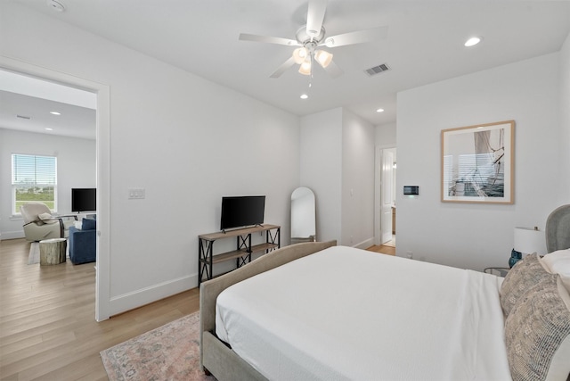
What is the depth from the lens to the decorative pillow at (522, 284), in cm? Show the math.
Edges: (540, 259), (500, 301)
Physical size across the line of sight ~ 33.8 cm
Apparent size = sqrt((540 - 500)**2 + (301 - 259)**2) = 58 px
Focal length ~ 230 px
Distance = focal length * physical size / apparent size = 230 * 33.8 / 58 = 134.0 cm
